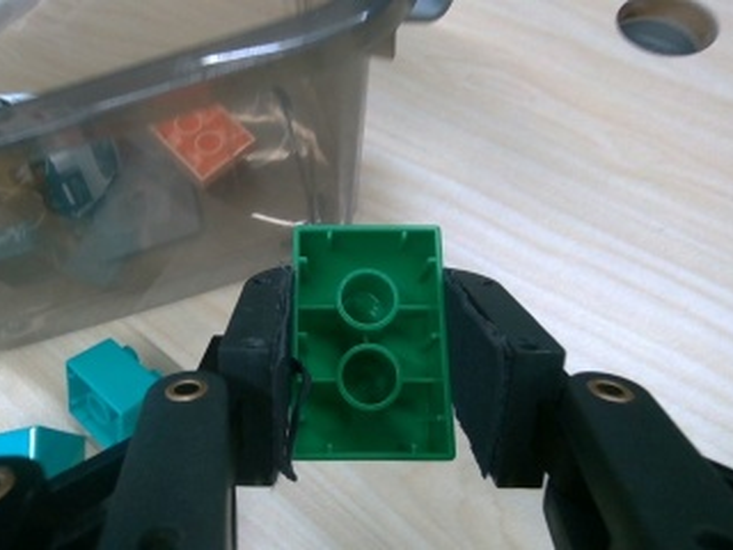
**How far back from the lens is the spot at (429, 76) (inches)? No need to be exact.**
11 inches.

**Camera distance of the spot at (628, 104) (inches)? No need to be exact.**
10 inches.

**Determine the distance from the spot at (440, 525) to the spot at (617, 53). [inches] No need to be exact.**
10 inches.

**Could you estimate how far the spot at (724, 72) is from the camera (inches)? No need to be exact.**
10 inches.

**Does the spot at (440, 525) appear deeper in the image than the spot at (617, 53)? Return a boolean.**
False

